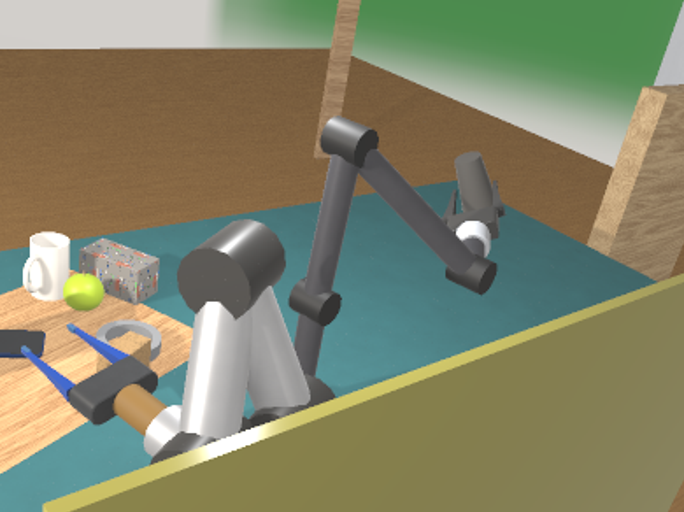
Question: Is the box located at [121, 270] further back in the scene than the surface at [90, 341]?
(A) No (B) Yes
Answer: B

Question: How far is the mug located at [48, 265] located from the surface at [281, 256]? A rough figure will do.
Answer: 2 ft

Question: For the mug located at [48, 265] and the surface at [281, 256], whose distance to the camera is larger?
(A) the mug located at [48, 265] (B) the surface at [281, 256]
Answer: A

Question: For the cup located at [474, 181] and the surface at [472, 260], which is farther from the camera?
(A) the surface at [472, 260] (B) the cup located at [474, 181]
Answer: B

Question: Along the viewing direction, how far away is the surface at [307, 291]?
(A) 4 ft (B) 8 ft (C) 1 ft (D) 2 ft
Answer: A

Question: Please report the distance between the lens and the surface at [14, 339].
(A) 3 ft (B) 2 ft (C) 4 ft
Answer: C

